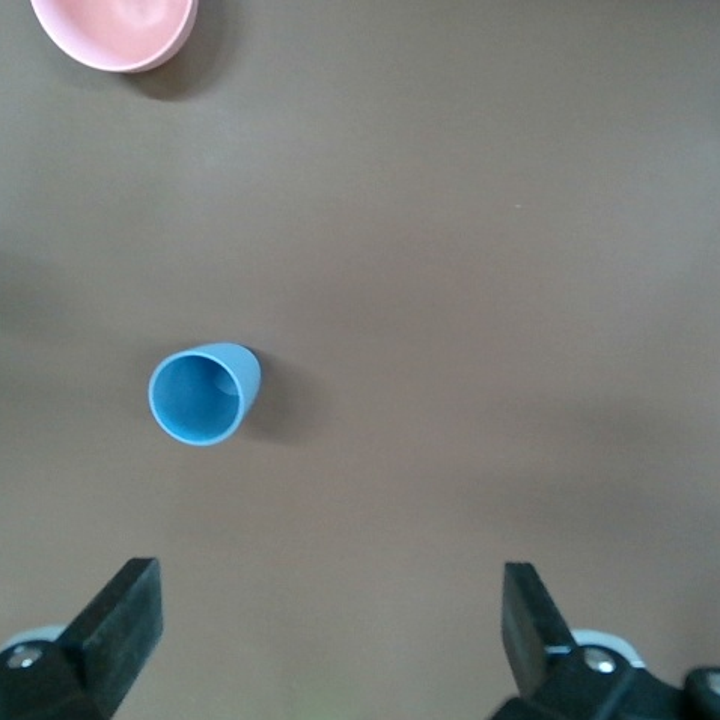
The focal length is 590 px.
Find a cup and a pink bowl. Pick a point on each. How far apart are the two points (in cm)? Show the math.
Cup: pixel (202, 390), depth: about 54.9 cm
Pink bowl: pixel (119, 36), depth: about 50.1 cm
Difference across the image: about 31.5 cm
Depth difference = 54.9 - 50.1 = 4.8 cm
Distance = sqrt(difference across the image^2 + depth difference^2) = sqrt(31.5^2 + 4.8^2) = 31.9 cm
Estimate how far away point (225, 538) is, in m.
0.617
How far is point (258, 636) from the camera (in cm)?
64.1
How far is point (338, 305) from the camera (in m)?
0.556
